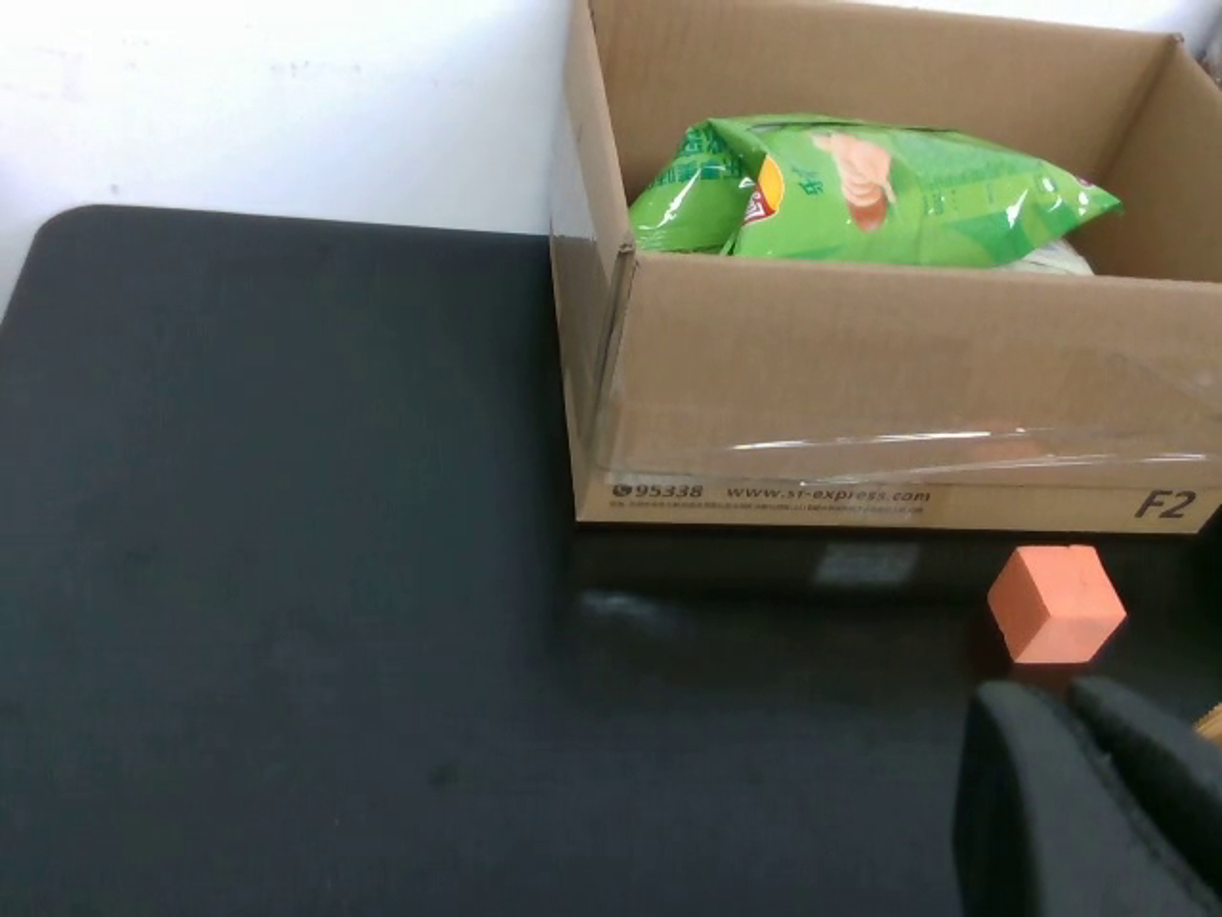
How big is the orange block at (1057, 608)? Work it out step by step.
True size: about 5.1 cm
Endpoints: (1057, 547), (1057, 663)
Size in pixels = 663 - 547 = 116 px
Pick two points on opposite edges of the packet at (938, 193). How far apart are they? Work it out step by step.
True size: about 21.0 cm
Endpoints: (657, 179), (1119, 203)
Size in pixels = sqrt((1119 - 657)^2 + (203 - 179)^2) = 463 px
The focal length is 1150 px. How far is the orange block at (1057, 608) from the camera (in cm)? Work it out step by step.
Distance from the camera = focal length * true size / size in pixels = 1150 * 5.1 / 116 = 50.6 cm
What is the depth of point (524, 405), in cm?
57.0
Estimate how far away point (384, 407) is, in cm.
55.5
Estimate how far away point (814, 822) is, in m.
0.435
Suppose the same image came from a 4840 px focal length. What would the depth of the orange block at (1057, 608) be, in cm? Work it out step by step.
Distance from the camera = focal length * true size / size in pixels = 4840 * 5.1 / 116 = 212.8 cm
